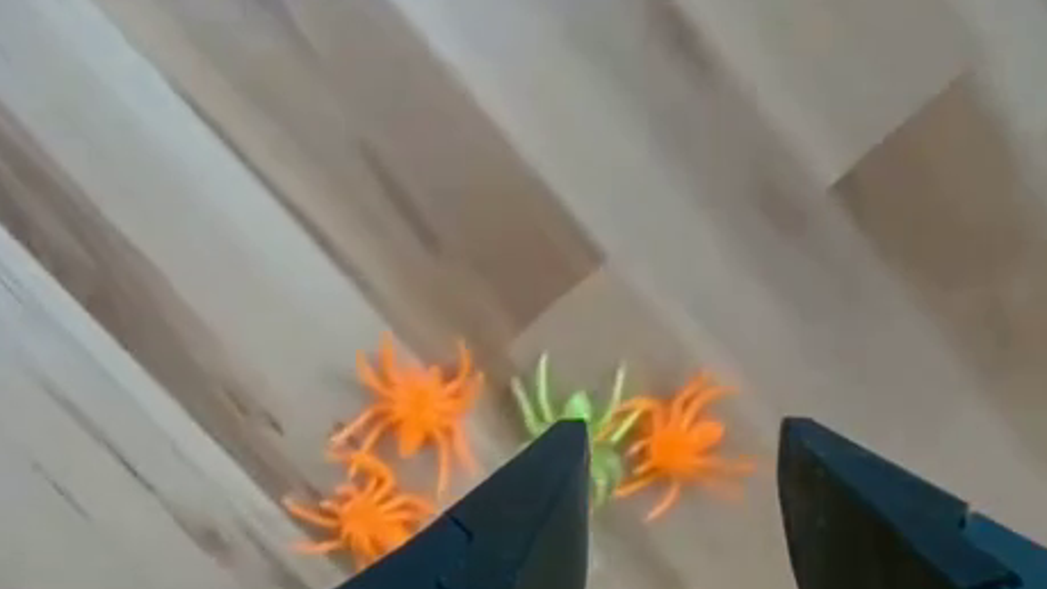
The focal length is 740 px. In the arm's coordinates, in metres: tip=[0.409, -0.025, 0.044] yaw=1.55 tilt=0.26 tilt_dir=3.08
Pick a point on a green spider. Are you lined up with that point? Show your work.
Green spider: pixel (607, 432)
Spot straight below the gripper: (670, 384)
Gap right in the picture ≈ -0.013 m
Gap up in the picture ≈ -0.011 m
Picture right, in the arm's axes = (cos(yaw), sin(yaw)) = (cos(1.55), sin(1.55)) = (0.021, 1.000)
Picture up, in the arm's axes = (-sin(yaw), cos(yaw)) = (-1.000, 0.021)
Move = gap right × picture right + gap up × picture up = -0.013 × (0.021, 1.000) + (-0.011) × (-1.000, 0.021) = (0.011, -0.013) m
Goal = tip + move = (0.409, -0.025) + (0.011, -0.013) = (0.420, -0.038) m
Length of the move = √(0.011² + (-0.013)²) = 0.017 m
Lined up (within 0.02 m)? 0.017 < 0.02, so yes
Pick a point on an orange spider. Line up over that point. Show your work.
Orange spider: pixel (669, 455)
Spot straight below the gripper: (670, 384)
Gap right in the picture ≈ 0.000 m
Gap up in the picture ≈ -0.016 m
Picture right, in the arm's axes = (cos(yaw), sin(yaw)) = (cos(1.55), sin(1.55)) = (0.021, 1.000)
Picture up, in the arm's axes = (-sin(yaw), cos(yaw)) = (-1.000, 0.021)
Move = gap right × picture right + gap up × picture up = 0.000 × (0.021, 1.000) + (-0.016) × (-1.000, 0.021) = (0.016, 0.000) m
Goal = tip + move = (0.409, -0.025) + (0.016, 0.000) = (0.425, -0.025) m
Length of the move = √(0.016² + 0.000²) = 0.016 m
Lined up to begin with (within 0.02 m)? 0.016 < 0.02, so yes
